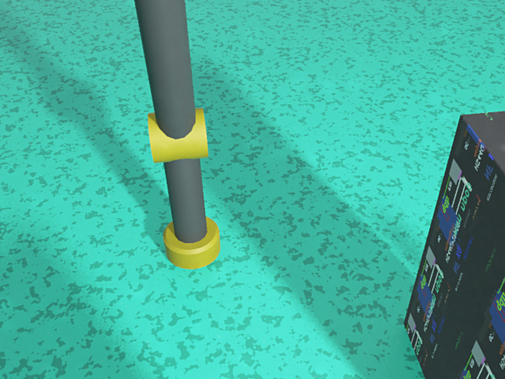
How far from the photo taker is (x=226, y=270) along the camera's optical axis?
69.3 cm

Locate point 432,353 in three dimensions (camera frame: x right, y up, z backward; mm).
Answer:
(179, -163, -551)

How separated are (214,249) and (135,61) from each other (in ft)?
1.85

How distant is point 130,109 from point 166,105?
464 mm

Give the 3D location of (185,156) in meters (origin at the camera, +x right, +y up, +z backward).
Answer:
(-0.072, 0.035, -0.589)

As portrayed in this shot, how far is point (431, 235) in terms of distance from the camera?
1.722ft

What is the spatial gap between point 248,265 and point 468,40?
0.75 meters

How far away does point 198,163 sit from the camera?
2.024ft

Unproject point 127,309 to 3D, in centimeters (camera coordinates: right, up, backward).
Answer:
(-14.7, -14.0, -65.1)

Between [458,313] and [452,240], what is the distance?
6.3 cm

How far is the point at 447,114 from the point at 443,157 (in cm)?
12.3

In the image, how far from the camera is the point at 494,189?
40.2 centimetres

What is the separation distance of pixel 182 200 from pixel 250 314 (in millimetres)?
153

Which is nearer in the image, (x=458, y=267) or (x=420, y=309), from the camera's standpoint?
(x=458, y=267)

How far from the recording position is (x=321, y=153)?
86.9 centimetres

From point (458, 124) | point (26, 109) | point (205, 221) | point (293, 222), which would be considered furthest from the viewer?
point (26, 109)

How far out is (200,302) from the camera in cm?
65.6

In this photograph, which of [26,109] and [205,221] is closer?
[205,221]

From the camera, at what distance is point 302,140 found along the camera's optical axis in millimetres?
895

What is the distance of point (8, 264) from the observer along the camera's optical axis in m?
0.71

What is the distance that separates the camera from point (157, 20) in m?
0.45

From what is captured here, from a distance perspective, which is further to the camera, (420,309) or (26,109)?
(26,109)

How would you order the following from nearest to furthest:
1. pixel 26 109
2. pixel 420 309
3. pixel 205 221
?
1. pixel 420 309
2. pixel 205 221
3. pixel 26 109
